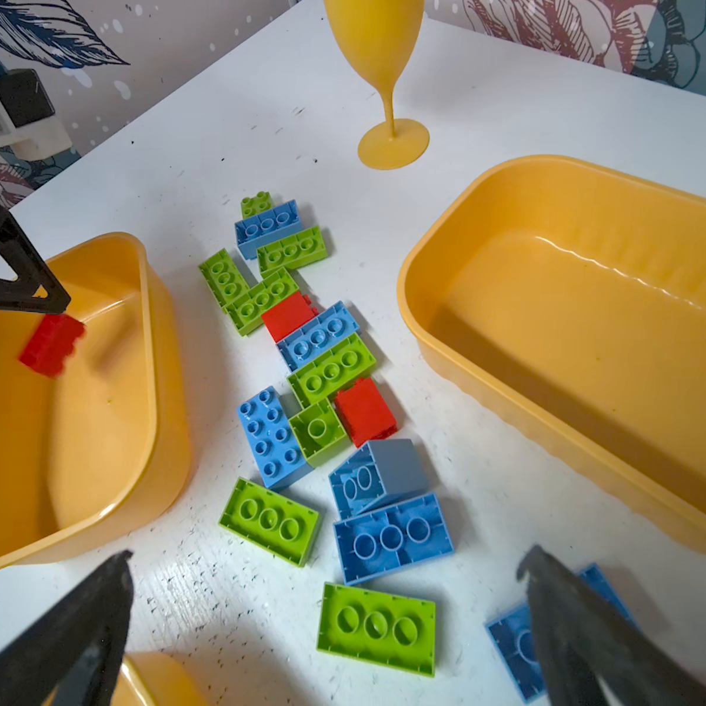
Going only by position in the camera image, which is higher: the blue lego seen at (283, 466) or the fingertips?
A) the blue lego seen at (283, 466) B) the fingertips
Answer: A) the blue lego seen at (283, 466)
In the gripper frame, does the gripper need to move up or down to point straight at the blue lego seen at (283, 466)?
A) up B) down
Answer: B) down
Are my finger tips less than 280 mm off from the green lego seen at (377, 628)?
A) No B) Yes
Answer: B) Yes
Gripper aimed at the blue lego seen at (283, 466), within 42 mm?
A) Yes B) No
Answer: B) No
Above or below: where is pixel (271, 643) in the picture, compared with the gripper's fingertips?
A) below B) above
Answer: A) below
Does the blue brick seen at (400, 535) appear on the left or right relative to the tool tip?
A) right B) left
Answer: A) right
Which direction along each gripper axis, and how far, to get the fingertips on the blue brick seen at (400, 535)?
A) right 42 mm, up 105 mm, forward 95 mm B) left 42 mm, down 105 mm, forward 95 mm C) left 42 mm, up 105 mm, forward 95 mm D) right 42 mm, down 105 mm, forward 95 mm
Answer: D) right 42 mm, down 105 mm, forward 95 mm
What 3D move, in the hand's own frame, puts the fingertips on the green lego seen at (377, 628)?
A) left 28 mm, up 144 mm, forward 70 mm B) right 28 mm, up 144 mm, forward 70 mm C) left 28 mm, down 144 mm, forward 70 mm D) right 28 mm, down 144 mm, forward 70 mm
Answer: D) right 28 mm, down 144 mm, forward 70 mm
